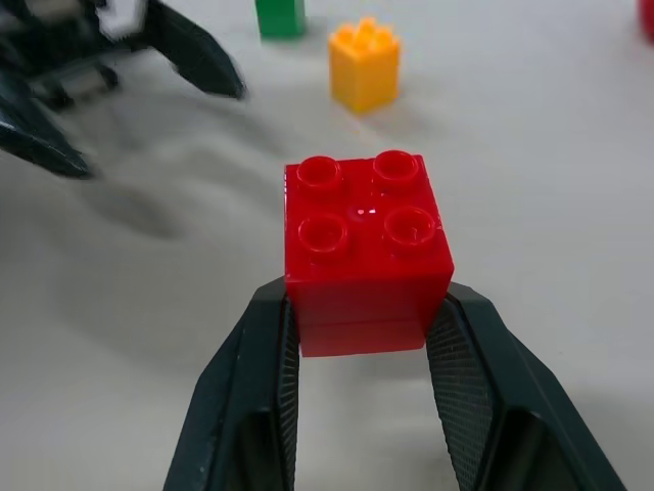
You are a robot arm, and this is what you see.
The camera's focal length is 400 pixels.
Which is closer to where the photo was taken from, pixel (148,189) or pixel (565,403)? pixel (565,403)
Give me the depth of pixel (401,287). 77 millimeters
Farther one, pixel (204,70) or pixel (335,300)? pixel (204,70)
